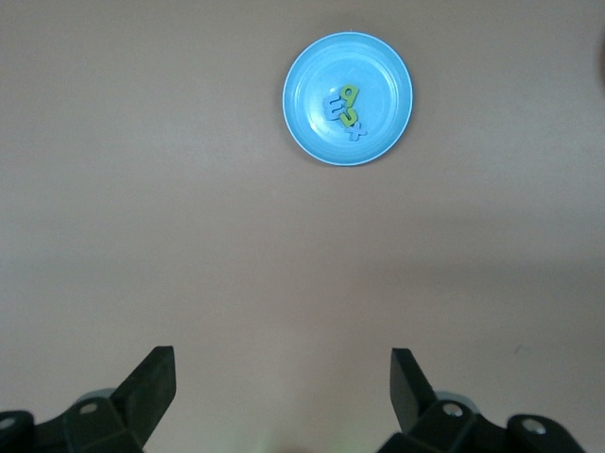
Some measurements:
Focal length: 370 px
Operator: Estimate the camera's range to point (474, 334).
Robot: roughly 629 millimetres
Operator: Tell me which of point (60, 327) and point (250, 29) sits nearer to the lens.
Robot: point (250, 29)
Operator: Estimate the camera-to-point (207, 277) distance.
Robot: roughly 654 millimetres
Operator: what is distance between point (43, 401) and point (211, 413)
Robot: roughly 344 millimetres
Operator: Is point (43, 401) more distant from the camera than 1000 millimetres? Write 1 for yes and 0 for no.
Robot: 0
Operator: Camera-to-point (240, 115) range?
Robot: roughly 604 millimetres
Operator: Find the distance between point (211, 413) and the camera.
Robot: roughly 697 millimetres
